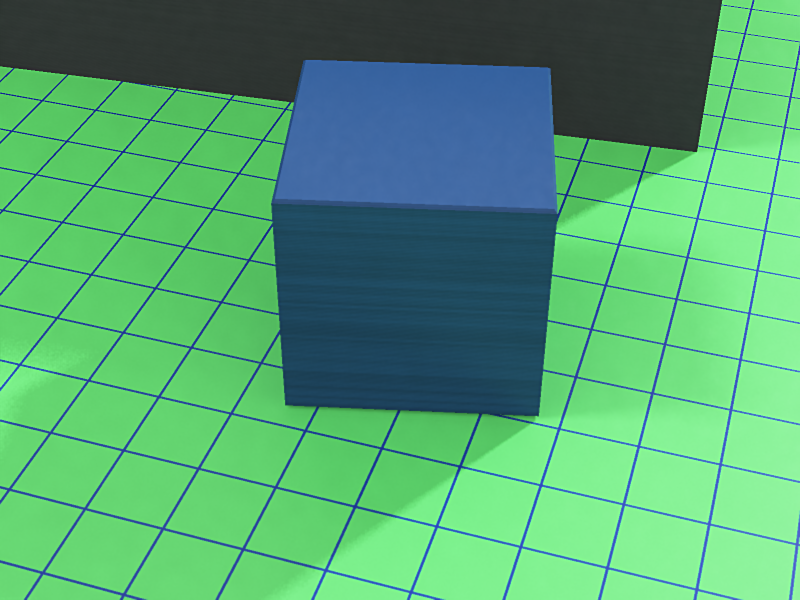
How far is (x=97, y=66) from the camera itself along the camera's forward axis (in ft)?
1.52

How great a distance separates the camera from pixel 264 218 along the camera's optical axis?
1.325 feet

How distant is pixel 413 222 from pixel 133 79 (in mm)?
193

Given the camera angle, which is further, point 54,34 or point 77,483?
point 54,34

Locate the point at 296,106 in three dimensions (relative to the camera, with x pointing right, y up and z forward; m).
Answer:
(-0.025, 0.047, 0.333)

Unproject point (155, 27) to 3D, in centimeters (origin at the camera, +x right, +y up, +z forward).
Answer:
(-8.0, 8.9, 44.8)

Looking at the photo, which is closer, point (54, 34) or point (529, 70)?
point (529, 70)

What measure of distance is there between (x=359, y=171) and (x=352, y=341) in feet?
0.14

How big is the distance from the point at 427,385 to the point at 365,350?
18 mm

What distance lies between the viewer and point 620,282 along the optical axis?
1.251 ft

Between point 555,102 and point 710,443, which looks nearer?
point 710,443

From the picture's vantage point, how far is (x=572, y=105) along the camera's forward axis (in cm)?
43.1

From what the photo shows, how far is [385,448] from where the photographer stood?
331 millimetres

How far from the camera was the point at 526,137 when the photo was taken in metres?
0.32

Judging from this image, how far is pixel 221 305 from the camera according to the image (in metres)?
0.37

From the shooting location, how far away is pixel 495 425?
1.108 feet

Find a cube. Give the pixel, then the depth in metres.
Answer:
[416,237], 0.306 metres

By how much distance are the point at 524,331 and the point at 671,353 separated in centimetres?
5.6
